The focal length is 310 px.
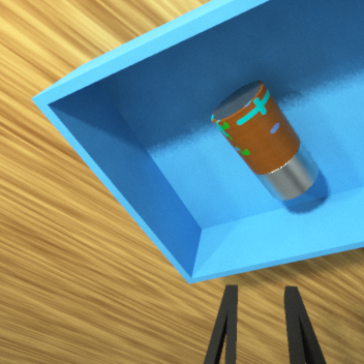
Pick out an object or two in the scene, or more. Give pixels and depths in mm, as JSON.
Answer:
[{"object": "battery", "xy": [266, 141], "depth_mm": 149}, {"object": "tray", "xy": [349, 79], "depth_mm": 150}]

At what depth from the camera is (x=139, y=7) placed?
158 millimetres

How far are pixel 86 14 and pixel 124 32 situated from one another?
2.0 cm

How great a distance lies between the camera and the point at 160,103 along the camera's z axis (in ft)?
0.608

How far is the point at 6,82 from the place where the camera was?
0.203 metres

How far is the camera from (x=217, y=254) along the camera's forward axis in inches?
8.48

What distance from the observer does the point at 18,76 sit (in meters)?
0.199

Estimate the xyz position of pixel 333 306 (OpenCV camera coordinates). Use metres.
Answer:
(0.146, 0.120, 0.282)

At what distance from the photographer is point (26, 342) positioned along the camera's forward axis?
0.442 m

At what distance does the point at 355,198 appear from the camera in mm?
185

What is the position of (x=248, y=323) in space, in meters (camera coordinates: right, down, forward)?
(0.072, 0.149, 0.326)

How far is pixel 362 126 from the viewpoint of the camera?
0.164 meters
